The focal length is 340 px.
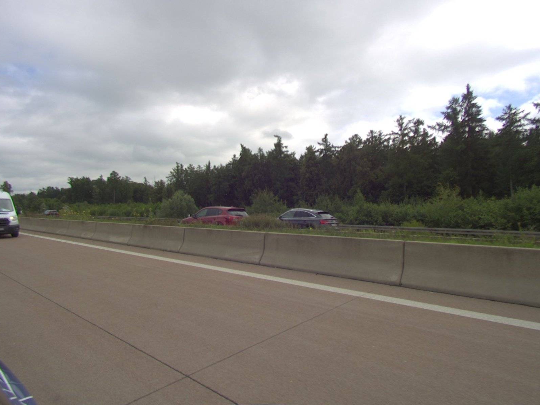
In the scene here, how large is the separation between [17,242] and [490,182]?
8636 cm

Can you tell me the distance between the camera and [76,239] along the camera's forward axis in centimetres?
1579

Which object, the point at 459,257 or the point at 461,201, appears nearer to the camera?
the point at 459,257

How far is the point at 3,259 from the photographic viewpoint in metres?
9.81

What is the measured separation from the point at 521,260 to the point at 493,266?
38cm

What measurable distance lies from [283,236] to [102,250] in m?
7.13

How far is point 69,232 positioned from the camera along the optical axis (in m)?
17.5

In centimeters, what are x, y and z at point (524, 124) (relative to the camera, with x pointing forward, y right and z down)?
(6899, 5163, -1544)

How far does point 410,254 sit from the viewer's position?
20.4ft

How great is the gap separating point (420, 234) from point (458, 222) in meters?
39.4

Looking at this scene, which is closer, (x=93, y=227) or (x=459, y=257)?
(x=459, y=257)

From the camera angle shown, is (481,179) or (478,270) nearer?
(478,270)

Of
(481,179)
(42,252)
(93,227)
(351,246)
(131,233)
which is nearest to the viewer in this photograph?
(351,246)

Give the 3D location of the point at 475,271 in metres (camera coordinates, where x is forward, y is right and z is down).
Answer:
(5.52, 3.34, 1.09)

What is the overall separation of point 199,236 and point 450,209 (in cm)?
4097

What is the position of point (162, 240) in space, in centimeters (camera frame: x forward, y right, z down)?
(1159, -371, 128)

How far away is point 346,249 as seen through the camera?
23.3 feet

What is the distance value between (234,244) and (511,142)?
78908 millimetres

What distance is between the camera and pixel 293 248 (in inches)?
312

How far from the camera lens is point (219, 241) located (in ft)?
31.7

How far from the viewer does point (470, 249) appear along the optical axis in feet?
18.4

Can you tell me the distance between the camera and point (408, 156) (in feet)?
257

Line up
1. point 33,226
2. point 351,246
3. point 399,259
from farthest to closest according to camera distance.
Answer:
point 33,226 → point 351,246 → point 399,259
